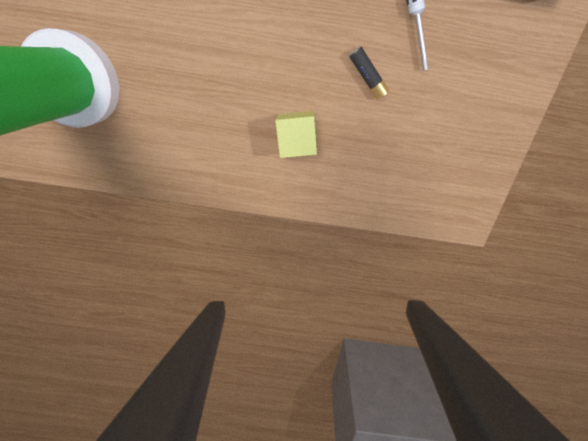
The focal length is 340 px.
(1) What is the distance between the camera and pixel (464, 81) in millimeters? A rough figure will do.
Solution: approx. 334 mm
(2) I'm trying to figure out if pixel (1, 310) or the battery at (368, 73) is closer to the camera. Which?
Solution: the battery at (368, 73)
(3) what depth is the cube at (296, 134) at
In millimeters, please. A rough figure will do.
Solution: approx. 327 mm
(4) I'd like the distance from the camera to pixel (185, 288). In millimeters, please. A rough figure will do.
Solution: approx. 1471 mm
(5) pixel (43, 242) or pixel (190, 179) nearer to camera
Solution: pixel (190, 179)
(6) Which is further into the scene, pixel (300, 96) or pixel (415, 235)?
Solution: pixel (415, 235)
